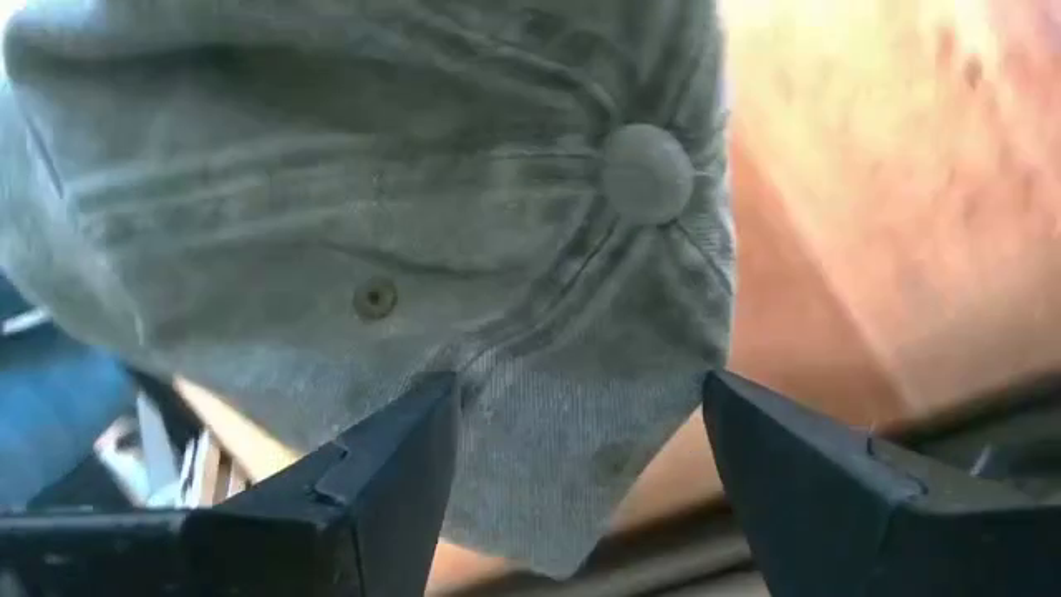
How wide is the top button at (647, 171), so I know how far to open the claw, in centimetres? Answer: I'd put it at 1.6 centimetres.
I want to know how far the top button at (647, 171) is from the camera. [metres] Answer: I'd say 0.096 metres.
